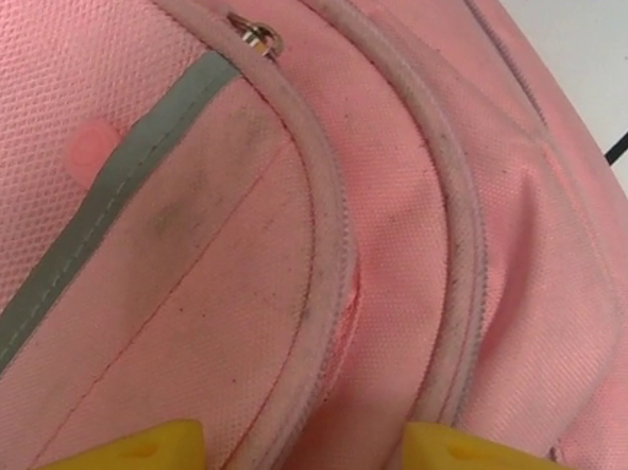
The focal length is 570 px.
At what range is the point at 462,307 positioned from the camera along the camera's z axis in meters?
0.103

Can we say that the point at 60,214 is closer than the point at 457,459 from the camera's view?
No

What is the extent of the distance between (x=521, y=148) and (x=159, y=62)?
0.074 meters

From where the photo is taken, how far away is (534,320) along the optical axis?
11.2 cm

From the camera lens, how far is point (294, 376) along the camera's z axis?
9.6 centimetres

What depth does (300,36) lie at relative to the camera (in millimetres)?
122

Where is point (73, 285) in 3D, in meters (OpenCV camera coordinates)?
(-0.048, 0.010, 0.112)

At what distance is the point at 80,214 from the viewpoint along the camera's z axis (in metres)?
0.113

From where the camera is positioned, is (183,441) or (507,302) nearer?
(183,441)

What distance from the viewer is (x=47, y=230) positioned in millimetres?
113

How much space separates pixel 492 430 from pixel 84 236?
88 mm

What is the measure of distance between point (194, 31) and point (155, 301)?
54mm

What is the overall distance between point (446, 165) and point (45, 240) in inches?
3.16

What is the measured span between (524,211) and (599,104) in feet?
0.352

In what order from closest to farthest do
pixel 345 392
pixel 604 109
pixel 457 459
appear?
pixel 457 459 < pixel 345 392 < pixel 604 109

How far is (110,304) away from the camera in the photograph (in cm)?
11.1

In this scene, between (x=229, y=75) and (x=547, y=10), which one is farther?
(x=547, y=10)

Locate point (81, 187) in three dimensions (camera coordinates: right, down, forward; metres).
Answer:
(-0.047, -0.010, 0.113)

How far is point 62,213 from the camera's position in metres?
0.113

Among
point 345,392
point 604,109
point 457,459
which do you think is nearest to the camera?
point 457,459

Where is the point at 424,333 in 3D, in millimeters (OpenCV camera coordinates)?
(20, 18, 104)

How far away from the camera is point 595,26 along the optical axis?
201 millimetres
